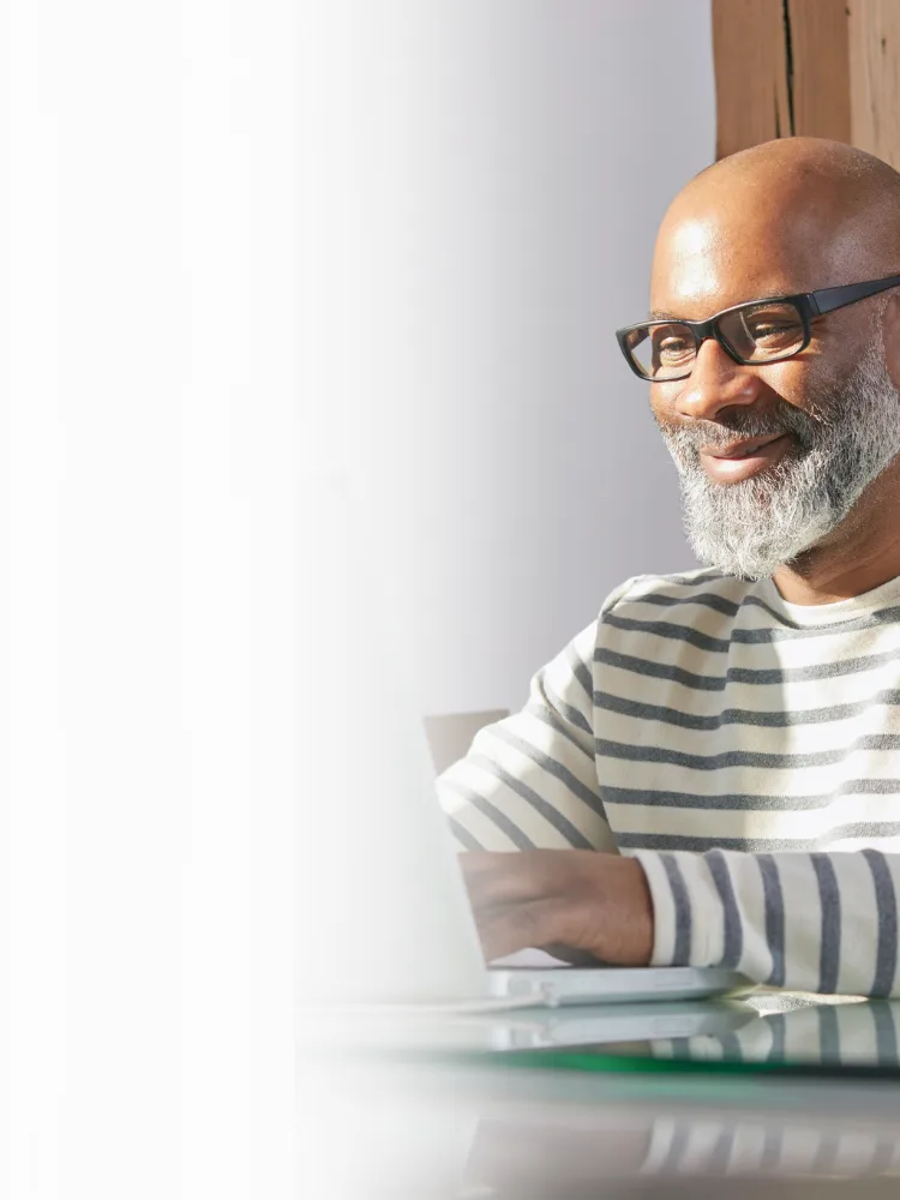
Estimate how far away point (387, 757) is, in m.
1.16
